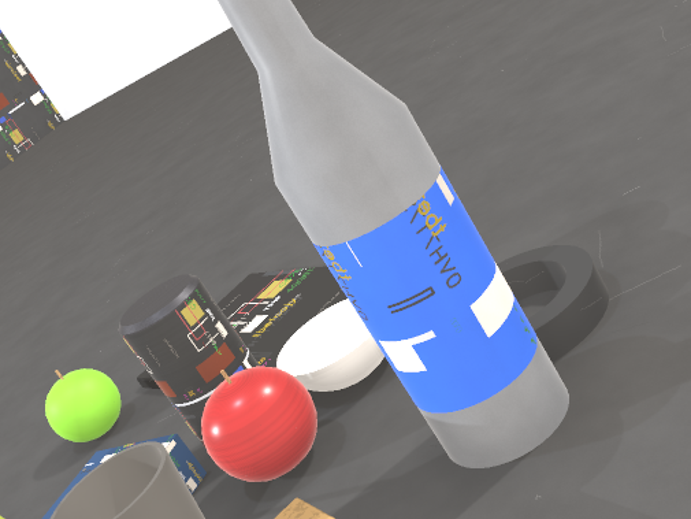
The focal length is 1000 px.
[request] Give me the direct distance from the can at pixel (x=185, y=344) to the bottle at pixel (x=390, y=226). Round it.
[reply] They're about 24 cm apart.
[request] Tell me how far into the scene the can at pixel (x=185, y=344) sits, measured from the camera. Round it.
[reply] It's about 66 cm away.
[request] Which of the bowl at pixel (x=329, y=345) and the bottle at pixel (x=390, y=226) is the camera farther from?
[reply] The bowl, I'd say.
